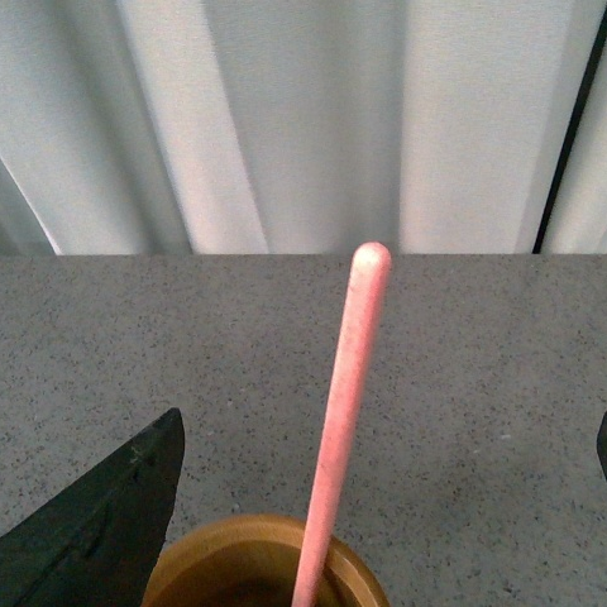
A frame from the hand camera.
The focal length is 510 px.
> If the gripper were to line up with the cup, would it shift left or right?
Options: right | left
left
> Compute the distance along the gripper's forward axis from the finger tips to the cup. A rough figure will do.
16 mm
